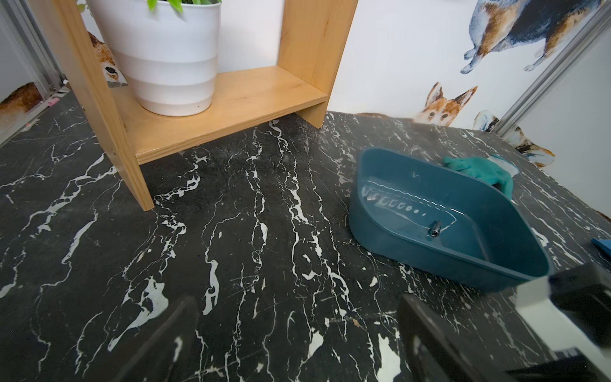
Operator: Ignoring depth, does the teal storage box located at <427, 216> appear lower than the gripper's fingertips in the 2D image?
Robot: No.
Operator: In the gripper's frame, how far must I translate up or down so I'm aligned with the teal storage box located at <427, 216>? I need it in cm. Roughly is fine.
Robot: Down 11 centimetres.
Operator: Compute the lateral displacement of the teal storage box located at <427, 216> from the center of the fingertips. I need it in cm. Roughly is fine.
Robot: Right 21 centimetres.
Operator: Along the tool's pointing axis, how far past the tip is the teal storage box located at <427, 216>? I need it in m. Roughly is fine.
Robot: 0.23 metres.
